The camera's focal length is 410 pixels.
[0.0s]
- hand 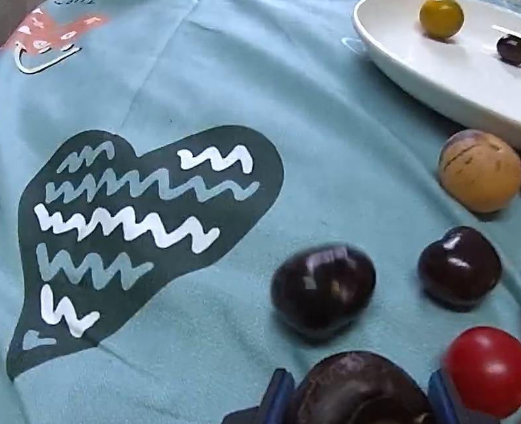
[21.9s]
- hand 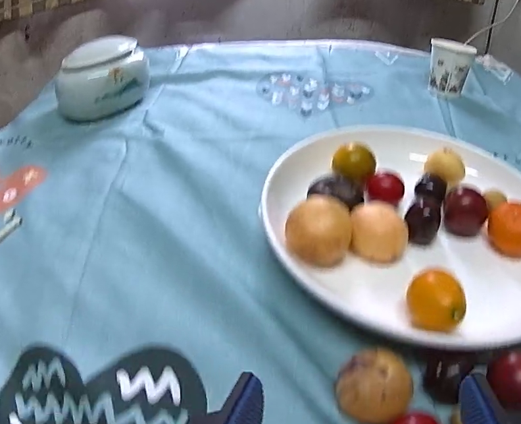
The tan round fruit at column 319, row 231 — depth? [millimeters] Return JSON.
{"estimate_mm": 264}
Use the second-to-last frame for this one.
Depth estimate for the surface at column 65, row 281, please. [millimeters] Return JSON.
{"estimate_mm": 161}
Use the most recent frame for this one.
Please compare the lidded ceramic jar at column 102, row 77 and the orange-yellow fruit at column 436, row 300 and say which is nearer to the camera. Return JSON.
{"estimate": "orange-yellow fruit"}
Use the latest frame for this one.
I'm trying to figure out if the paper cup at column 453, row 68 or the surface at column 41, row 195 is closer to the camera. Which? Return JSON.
{"estimate": "surface at column 41, row 195"}
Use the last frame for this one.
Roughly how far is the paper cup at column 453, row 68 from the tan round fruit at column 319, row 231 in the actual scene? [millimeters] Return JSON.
{"estimate_mm": 428}
